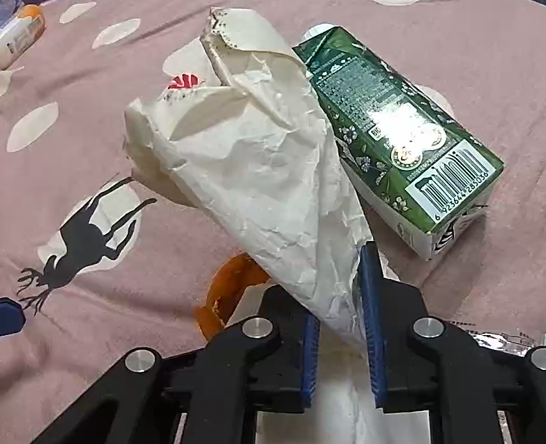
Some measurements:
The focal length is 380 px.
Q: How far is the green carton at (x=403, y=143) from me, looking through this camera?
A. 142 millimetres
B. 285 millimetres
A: A. 142 millimetres
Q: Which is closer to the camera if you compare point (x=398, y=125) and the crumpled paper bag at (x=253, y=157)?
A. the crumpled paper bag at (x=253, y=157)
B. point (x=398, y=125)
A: A. the crumpled paper bag at (x=253, y=157)
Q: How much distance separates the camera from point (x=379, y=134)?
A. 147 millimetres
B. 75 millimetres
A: A. 147 millimetres
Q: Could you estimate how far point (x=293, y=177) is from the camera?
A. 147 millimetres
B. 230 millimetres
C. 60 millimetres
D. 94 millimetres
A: D. 94 millimetres
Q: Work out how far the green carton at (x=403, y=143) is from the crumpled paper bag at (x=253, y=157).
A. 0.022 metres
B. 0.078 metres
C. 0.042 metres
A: B. 0.078 metres
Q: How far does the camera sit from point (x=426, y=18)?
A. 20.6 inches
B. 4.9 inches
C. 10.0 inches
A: C. 10.0 inches
